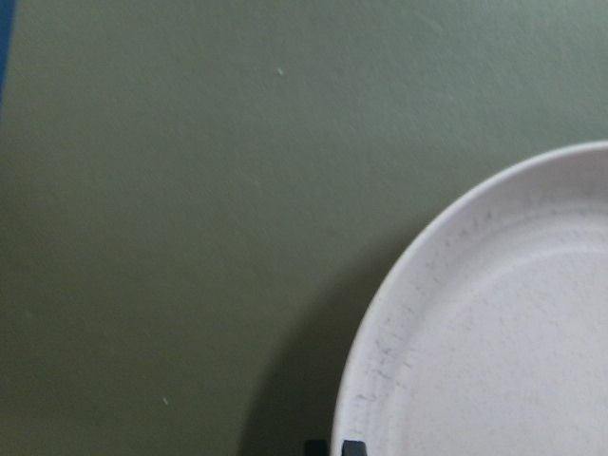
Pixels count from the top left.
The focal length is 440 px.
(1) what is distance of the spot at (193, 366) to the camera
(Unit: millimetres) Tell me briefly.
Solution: The camera sees the spot at (193, 366) at a depth of 161 millimetres.
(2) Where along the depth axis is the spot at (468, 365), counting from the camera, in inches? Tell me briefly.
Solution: Along the camera's viewing axis, the spot at (468, 365) is 6.7 inches out.
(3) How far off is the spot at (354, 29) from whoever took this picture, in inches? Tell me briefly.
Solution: The estimated depth of the spot at (354, 29) from the camera is 6.8 inches.
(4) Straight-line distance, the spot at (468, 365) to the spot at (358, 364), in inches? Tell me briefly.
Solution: From the spot at (468, 365) to the spot at (358, 364) it is 1.8 inches.
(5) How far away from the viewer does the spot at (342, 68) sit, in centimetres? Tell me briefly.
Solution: The distance between the lens and the spot at (342, 68) is 17.1 centimetres.
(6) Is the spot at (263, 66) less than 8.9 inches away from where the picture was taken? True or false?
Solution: True
